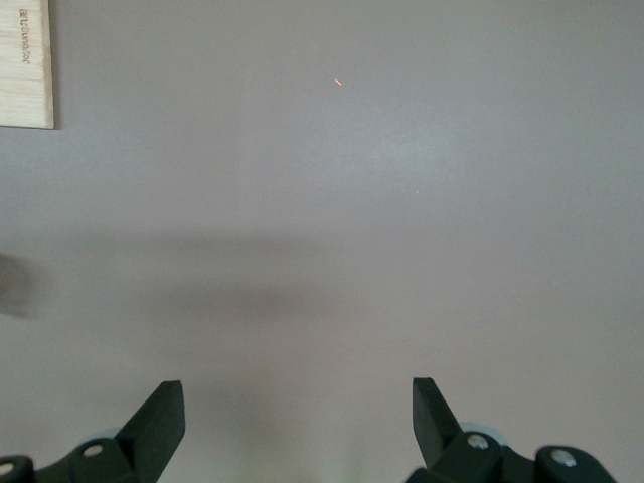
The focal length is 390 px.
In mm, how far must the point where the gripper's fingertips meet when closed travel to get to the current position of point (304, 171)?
442

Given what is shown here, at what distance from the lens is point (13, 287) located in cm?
60.5

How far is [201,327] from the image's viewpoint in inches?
24.09

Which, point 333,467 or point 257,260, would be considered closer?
point 257,260

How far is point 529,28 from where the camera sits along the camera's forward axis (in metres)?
0.539

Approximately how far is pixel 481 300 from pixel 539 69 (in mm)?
344

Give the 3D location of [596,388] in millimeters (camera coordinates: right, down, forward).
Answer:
(435, 234, 618)

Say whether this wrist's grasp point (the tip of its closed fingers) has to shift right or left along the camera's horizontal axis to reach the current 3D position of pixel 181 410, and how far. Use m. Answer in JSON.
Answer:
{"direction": "left", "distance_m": 0.045}

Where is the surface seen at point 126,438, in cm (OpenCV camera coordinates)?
(-5.8, 5.7, 11.3)

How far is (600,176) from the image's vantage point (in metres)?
0.568

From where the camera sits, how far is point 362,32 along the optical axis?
0.543m

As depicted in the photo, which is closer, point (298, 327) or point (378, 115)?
point (378, 115)

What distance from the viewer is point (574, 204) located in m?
0.575

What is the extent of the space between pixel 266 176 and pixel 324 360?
11.84 inches

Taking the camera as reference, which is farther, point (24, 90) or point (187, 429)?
point (187, 429)

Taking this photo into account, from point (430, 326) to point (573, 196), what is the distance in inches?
11.30

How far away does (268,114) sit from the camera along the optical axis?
562 mm

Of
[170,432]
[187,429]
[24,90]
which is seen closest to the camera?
[170,432]

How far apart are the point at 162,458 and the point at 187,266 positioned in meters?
0.495

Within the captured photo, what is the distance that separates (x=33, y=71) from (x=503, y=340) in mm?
794

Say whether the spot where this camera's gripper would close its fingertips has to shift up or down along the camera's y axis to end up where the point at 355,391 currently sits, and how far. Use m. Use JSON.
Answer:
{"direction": "down", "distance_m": 0.180}

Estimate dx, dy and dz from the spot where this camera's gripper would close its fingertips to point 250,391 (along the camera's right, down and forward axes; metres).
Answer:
(-0.110, 0.181, 0.463)

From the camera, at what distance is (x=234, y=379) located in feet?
2.049

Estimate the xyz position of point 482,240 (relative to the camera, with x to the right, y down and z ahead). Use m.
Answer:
(0.238, -0.003, 0.586)

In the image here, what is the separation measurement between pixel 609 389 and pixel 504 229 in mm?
317

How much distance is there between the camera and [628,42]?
540mm

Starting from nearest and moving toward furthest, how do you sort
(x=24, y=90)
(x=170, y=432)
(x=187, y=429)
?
(x=170, y=432)
(x=24, y=90)
(x=187, y=429)
